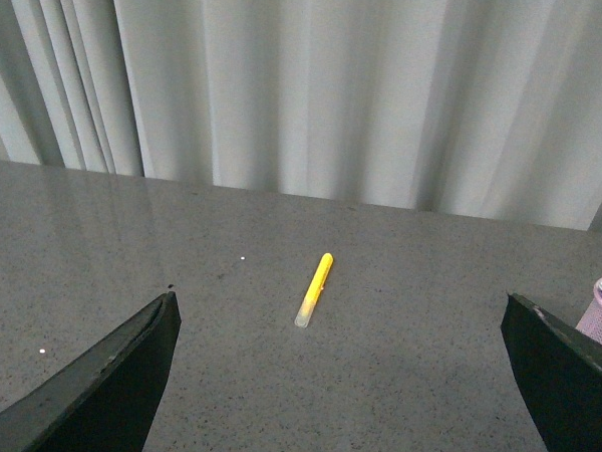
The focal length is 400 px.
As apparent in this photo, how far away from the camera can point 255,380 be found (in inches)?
15.23

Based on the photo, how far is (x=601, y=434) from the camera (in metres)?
0.07

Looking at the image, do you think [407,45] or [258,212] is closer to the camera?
[407,45]

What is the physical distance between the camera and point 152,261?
0.54m

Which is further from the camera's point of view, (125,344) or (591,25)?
(591,25)

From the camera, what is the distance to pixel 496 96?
1.903 ft

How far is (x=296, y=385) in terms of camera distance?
38.4 cm

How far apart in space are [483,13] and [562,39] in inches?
4.33

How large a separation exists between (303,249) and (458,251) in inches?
9.07

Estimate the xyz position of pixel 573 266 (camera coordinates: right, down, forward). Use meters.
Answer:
(0.396, 0.059, 0.576)

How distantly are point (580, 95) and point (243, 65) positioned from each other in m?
0.50

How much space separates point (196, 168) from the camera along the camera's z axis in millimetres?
765

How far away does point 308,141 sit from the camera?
0.66 meters

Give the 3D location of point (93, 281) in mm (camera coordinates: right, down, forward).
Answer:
(-261, 70, 501)

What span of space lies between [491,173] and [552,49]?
7.38 inches

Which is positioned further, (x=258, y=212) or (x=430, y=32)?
(x=258, y=212)

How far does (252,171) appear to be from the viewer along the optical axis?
0.73 meters

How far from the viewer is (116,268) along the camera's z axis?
52.4 centimetres

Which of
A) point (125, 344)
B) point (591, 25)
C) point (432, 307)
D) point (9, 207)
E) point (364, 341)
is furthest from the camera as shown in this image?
point (9, 207)

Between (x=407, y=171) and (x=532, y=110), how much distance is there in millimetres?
198

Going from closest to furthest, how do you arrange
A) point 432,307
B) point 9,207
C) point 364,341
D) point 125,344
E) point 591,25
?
1. point 125,344
2. point 364,341
3. point 432,307
4. point 591,25
5. point 9,207

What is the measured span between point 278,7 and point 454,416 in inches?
22.05

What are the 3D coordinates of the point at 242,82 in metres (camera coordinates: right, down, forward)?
(-0.093, -0.226, 0.633)
